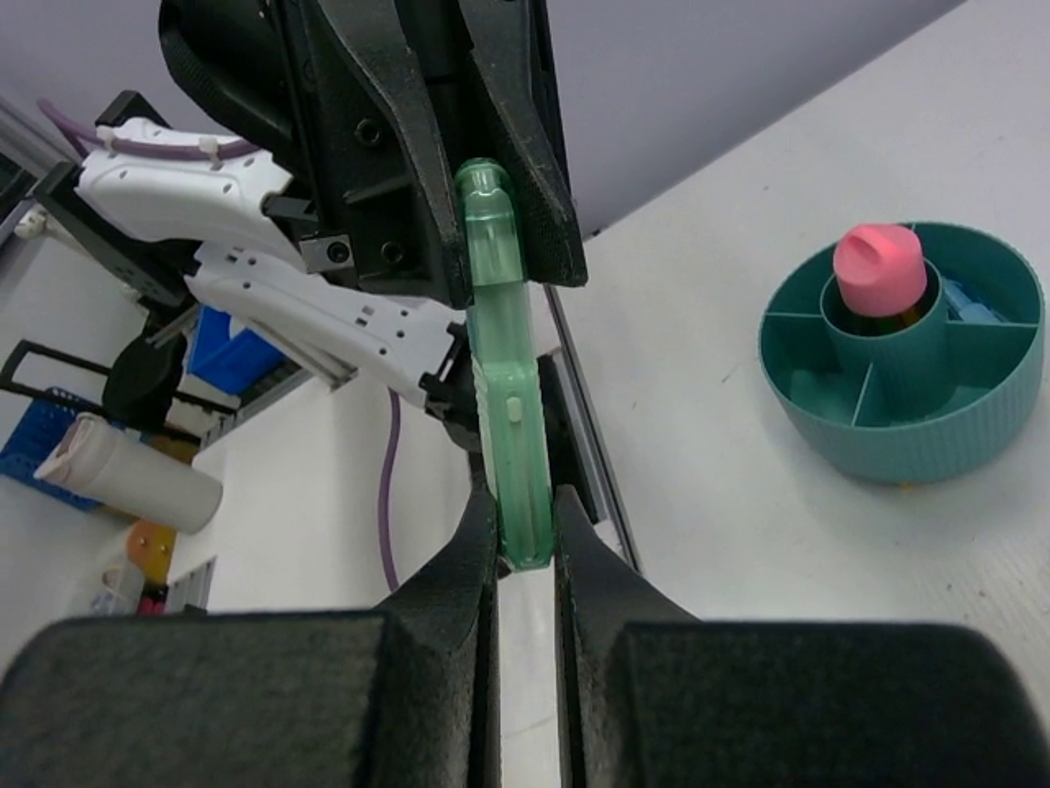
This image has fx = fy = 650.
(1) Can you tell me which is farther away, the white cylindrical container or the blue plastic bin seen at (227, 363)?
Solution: The blue plastic bin.
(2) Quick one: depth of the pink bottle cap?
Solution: 32.4 cm.
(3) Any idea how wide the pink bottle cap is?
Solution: 4.4 cm.
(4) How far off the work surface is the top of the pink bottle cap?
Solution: 16.2 cm.
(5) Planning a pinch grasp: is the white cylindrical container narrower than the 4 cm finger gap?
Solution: No.
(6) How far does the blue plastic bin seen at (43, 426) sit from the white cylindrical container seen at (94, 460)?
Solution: 190.7 cm.
